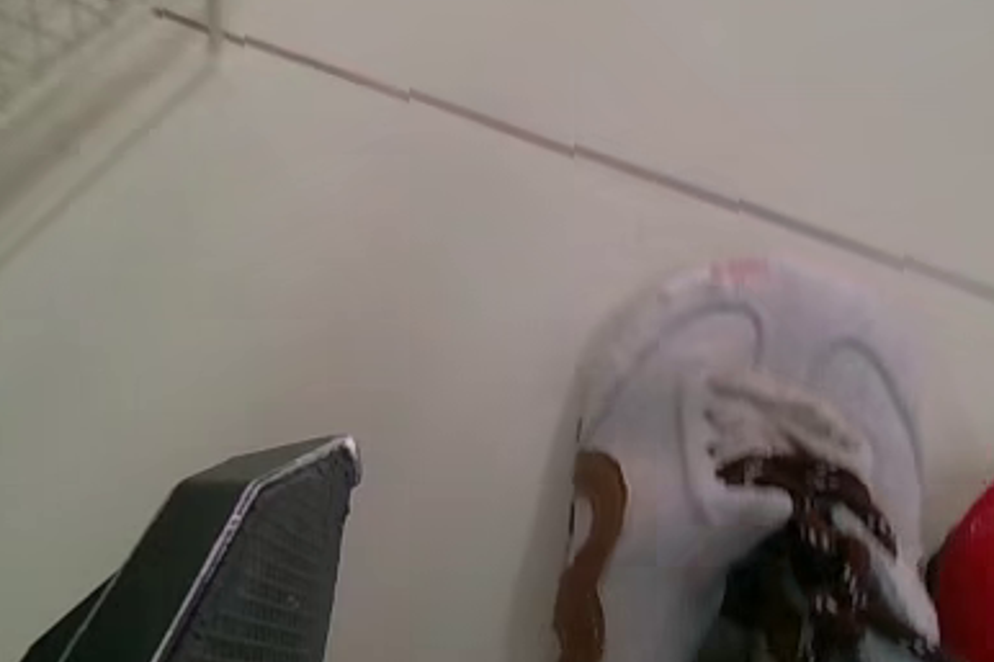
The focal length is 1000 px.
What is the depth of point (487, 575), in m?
0.210
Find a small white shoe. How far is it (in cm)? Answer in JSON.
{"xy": [755, 364], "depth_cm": 21.3}
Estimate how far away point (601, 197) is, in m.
0.277
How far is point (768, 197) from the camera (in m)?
0.291
